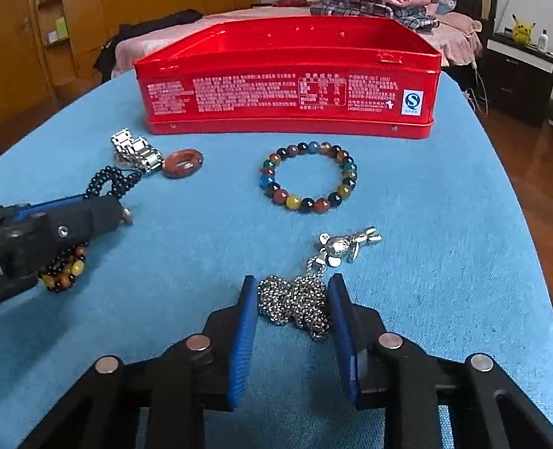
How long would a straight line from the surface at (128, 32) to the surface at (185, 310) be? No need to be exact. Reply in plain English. About 74 inches apart.
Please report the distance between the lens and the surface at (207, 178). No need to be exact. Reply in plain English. It's about 8 inches away.
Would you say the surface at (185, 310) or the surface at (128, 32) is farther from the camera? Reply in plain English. The more distant is the surface at (128, 32).
